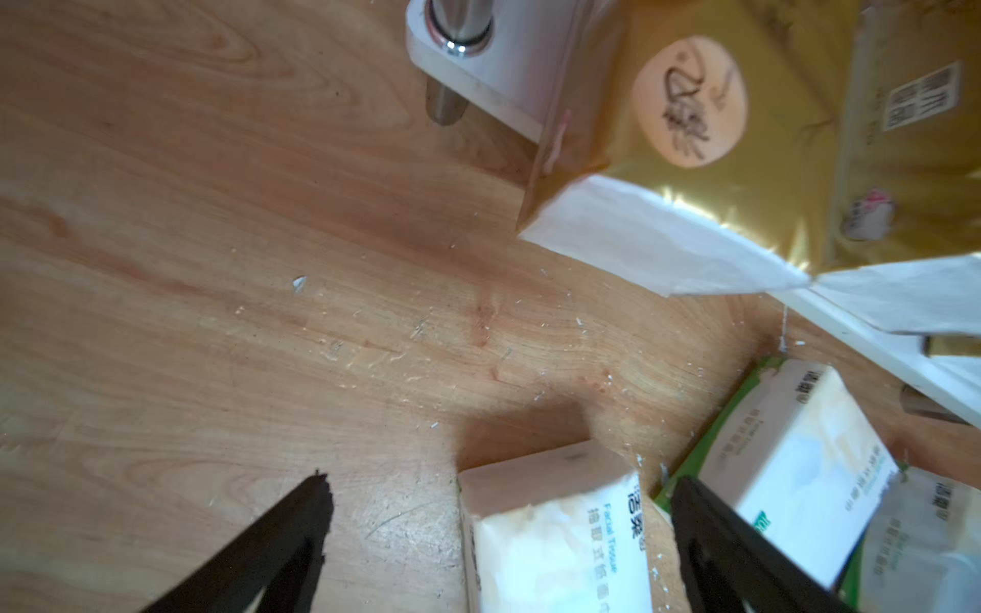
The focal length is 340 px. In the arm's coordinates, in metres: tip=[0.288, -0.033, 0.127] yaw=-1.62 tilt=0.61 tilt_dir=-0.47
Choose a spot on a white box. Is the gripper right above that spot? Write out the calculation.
White box: pixel (550, 509)
Spot straight below the gripper: (443, 405)
Error right in the picture ≈ 0.044 m
Error up in the picture ≈ -0.038 m
Picture right, in the arm's axes = (cos(yaw), sin(yaw)) = (cos(-1.62), sin(-1.62)) = (-0.049, -0.999)
Picture up, in the arm's axes = (-sin(yaw), cos(yaw)) = (0.999, -0.049)
Move = error right × picture right + error up × picture up = 0.044 × (-0.049, -0.999) + (-0.038) × (0.999, -0.049) = (-0.040, -0.042) m
Target = tip + move = (0.288, -0.033) + (-0.040, -0.042) = (0.248, -0.075) m
Length of the move = √((-0.040)² + (-0.042)²) = 0.058 m
Lined up (within 0.02 m)? 0.058 ≥ 0.02, so no
